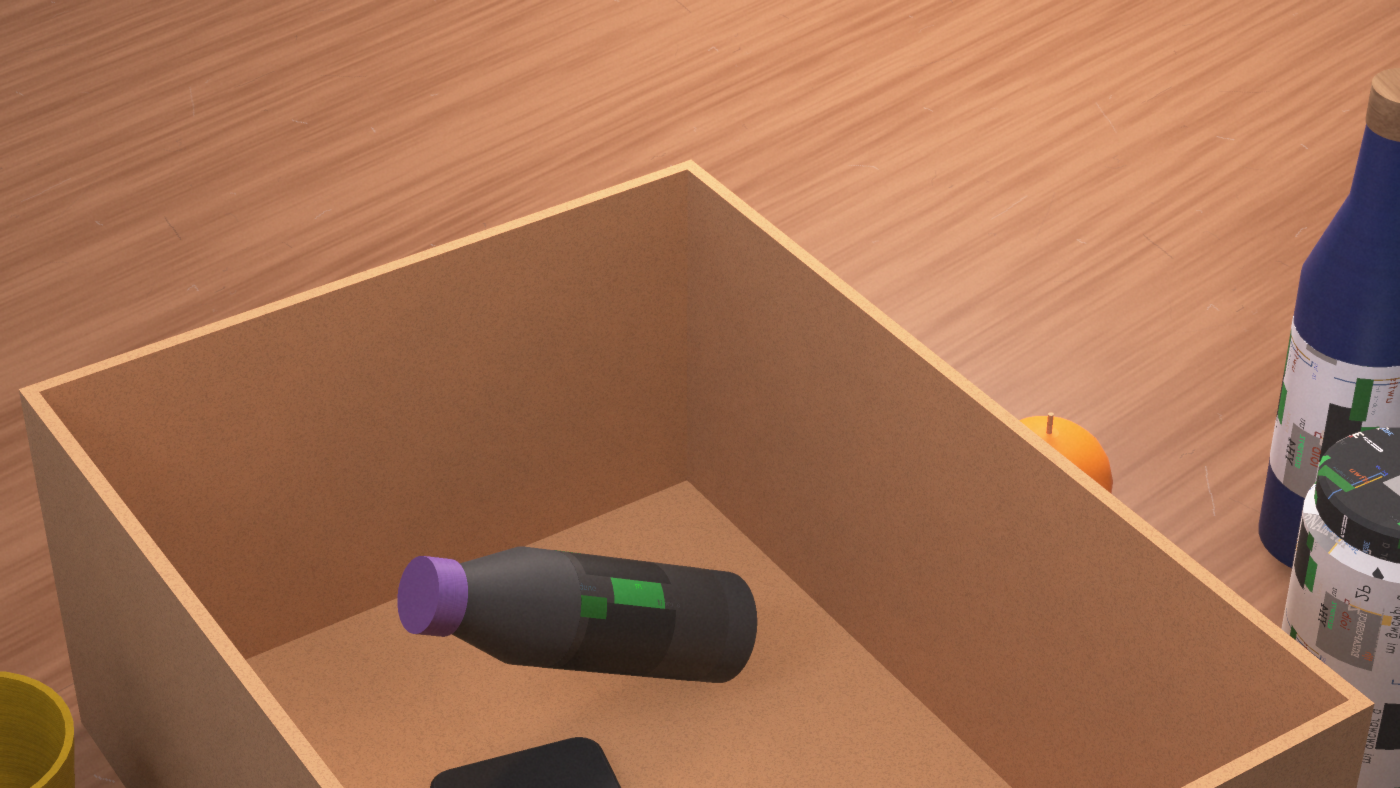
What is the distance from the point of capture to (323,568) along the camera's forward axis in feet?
3.62

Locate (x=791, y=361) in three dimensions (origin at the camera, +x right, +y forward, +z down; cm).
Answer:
(3.8, 108.2, -1.3)

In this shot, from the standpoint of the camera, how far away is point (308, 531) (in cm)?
108.6

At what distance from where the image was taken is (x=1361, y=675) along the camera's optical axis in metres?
0.98

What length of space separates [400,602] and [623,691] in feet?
0.40

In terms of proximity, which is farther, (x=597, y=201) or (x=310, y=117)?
(x=310, y=117)

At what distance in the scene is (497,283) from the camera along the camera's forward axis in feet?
3.53

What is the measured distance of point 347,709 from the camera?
3.540ft

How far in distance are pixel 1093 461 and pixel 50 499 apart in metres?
0.44

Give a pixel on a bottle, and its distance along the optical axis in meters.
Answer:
[586,612], 1.020 meters

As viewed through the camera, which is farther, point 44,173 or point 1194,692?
point 44,173

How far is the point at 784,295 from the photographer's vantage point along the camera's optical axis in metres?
1.07

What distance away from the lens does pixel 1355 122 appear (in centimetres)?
146.9

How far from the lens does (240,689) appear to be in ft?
2.79

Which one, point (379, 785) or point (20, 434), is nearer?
point (379, 785)

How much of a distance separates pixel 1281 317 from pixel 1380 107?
0.951 ft

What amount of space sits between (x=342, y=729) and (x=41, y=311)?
35.6 centimetres

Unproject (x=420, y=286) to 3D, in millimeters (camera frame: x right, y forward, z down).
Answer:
(-112, 1053, -43)
